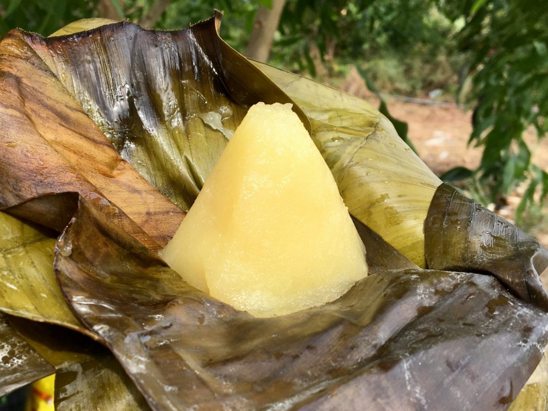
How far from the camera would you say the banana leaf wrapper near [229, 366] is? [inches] Roughly 10.2 inches
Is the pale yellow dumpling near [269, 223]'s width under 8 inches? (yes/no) Yes
